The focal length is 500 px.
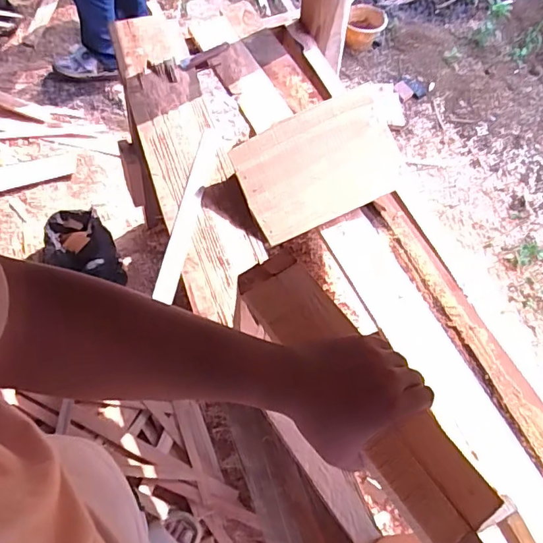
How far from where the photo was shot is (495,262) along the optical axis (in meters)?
2.20

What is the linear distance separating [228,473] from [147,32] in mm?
1070

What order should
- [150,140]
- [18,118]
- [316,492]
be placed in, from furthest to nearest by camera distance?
[18,118]
[150,140]
[316,492]

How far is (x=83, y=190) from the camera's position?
1.74m

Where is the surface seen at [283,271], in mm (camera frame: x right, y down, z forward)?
(13, 0, 539)

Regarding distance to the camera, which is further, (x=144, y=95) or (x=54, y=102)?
(x=54, y=102)

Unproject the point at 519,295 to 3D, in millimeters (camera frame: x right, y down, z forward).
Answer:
(1085, 105, 2171)

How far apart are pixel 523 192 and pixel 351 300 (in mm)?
1505

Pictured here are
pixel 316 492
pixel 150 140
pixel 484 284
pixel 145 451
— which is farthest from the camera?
pixel 484 284

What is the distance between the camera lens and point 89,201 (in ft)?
5.65

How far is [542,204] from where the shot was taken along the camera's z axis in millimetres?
2228

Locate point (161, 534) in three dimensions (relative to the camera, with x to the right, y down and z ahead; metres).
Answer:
(-0.263, 0.628, 1.184)

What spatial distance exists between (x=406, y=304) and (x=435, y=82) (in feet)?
6.25

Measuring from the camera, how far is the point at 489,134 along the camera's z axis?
2342mm

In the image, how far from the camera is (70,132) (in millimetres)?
1832

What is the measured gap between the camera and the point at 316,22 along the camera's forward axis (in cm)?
109.6

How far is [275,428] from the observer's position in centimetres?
73.9

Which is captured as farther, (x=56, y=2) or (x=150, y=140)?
(x=56, y=2)

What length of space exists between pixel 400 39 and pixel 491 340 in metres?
2.07

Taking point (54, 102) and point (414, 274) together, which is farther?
point (54, 102)

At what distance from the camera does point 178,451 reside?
4.287ft

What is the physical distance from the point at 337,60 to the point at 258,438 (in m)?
0.91

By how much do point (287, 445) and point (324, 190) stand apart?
1.440 feet
